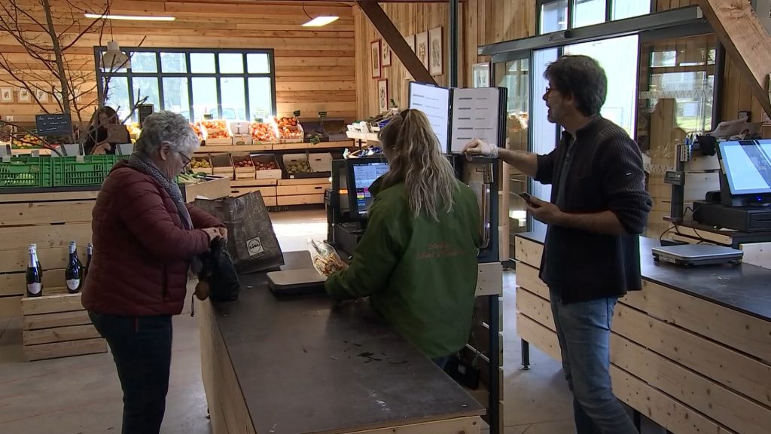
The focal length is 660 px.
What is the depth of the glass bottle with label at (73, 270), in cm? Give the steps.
Endpoints: (75, 241), (72, 293)
Physical size ~ 35.1 cm
Size in pixels = sqrt((75 - 72)**2 + (293 - 241)**2) = 52 px
Depth = focal length * physical size / size in pixels = 660 * 35.1 / 52 = 445.5 cm
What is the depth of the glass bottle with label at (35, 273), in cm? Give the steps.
Endpoints: (32, 244), (34, 296)
Physical size ~ 35.2 cm
Size in pixels = sqrt((34 - 32)**2 + (296 - 244)**2) = 52 px
Depth = focal length * physical size / size in pixels = 660 * 35.2 / 52 = 446.8 cm
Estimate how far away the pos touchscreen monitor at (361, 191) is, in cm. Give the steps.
Endpoints: (362, 157), (362, 220)
Physical size ~ 31.8 cm
Size in pixels = 220 - 157 = 63 px
Depth = focal length * physical size / size in pixels = 660 * 31.8 / 63 = 333.1 cm
